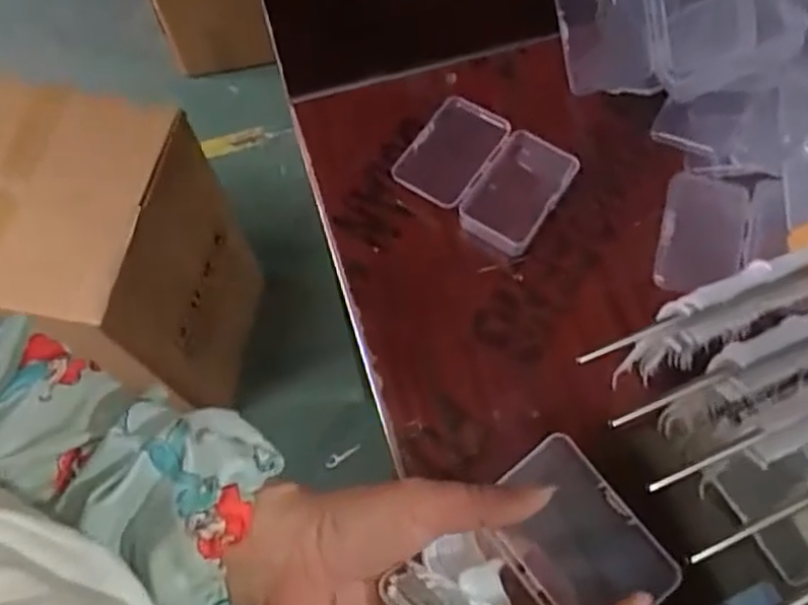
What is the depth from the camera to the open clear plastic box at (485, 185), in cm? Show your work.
Edges: (423, 127), (549, 213)
True span across the line of sight ≈ 10.8 cm
Span in the image = √((549 - 423)² + (213 - 127)²) = 153 px
Focal length ≈ 700 px
Depth = focal length × true span / span in the image = 700 × 10.8 / 153 = 49.4 cm
